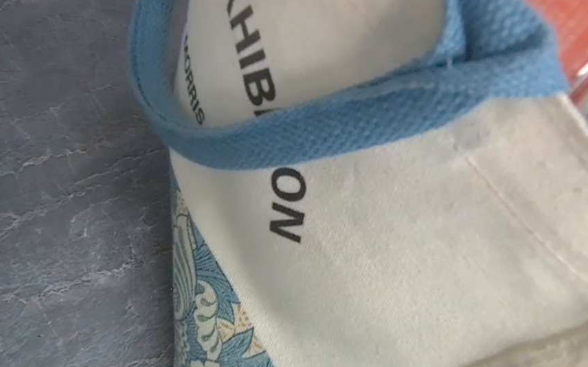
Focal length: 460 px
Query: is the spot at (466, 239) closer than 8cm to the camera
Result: no
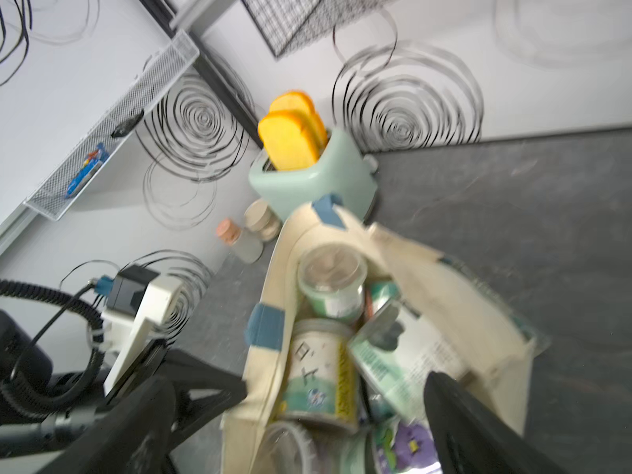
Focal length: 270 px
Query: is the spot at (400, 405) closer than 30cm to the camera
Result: yes
